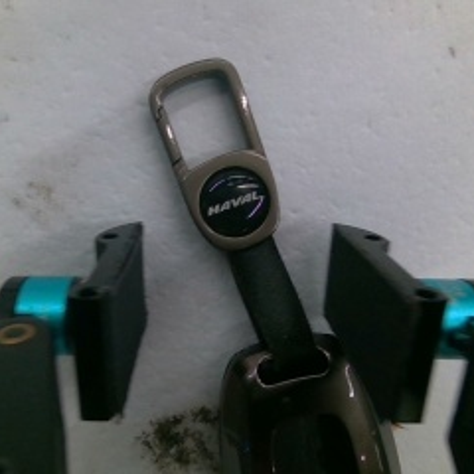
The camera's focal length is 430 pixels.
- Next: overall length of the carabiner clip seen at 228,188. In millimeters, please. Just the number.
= 44
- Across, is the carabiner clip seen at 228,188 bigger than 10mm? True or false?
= true
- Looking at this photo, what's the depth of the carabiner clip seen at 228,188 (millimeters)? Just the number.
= 97
